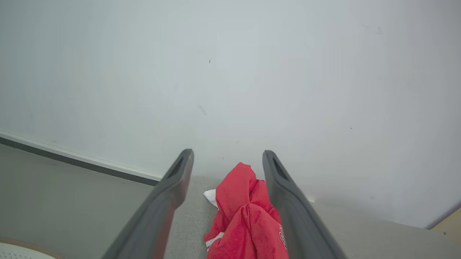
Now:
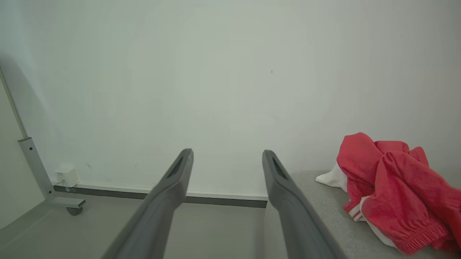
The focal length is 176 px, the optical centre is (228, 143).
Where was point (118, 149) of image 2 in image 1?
[41, 104]
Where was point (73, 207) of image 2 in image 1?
out of view
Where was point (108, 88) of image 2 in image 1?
[37, 28]
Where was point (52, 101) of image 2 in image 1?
out of view
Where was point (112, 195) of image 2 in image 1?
[30, 151]
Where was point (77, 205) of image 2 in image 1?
out of view
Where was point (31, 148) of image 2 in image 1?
out of view
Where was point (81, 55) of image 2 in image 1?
out of view
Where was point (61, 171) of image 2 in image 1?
out of view
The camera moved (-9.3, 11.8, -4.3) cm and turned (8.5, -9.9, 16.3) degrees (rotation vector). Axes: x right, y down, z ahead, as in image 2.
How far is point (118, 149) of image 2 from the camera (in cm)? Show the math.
In image 1: (41, 104)
Lens distortion: too large to triangulate
Depth ≈ 83.5 cm
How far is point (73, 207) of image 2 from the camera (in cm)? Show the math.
In image 1: out of view, so can't triangulate
Depth ≈ 78.9 cm
